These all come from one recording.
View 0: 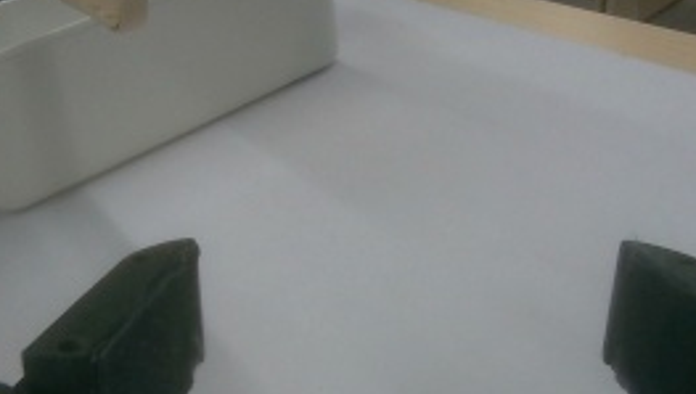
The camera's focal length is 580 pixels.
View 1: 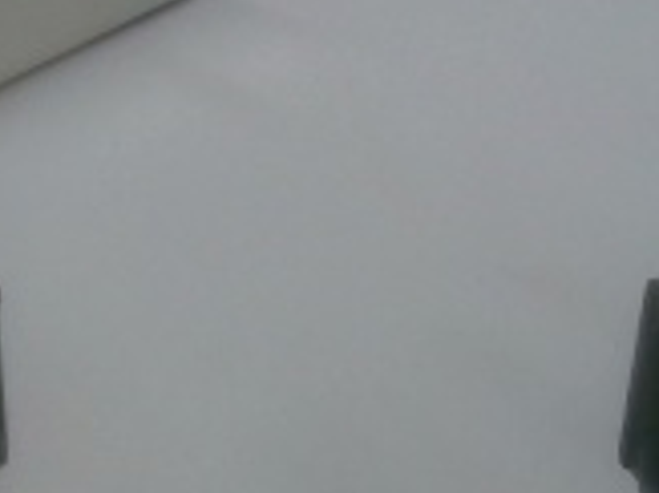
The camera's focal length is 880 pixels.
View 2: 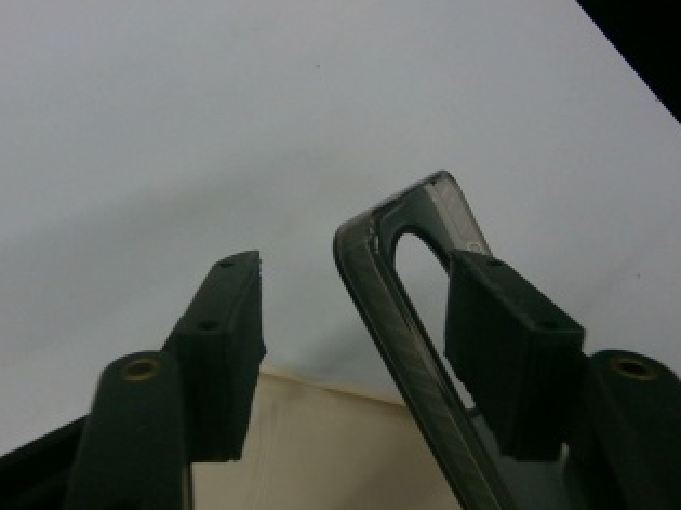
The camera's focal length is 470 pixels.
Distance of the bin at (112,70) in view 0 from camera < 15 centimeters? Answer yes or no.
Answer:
no
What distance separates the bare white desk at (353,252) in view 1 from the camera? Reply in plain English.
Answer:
It's 28.8 centimeters away.
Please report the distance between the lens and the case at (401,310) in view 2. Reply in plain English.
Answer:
It's roughly 11.0 centimeters from the lens.
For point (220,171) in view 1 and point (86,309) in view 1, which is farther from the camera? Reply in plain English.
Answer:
Point (220,171) in view 1.
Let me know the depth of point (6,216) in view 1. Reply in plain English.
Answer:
31.7 centimeters from the camera.
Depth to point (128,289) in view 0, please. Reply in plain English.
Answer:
Approximately 7.5 centimeters.
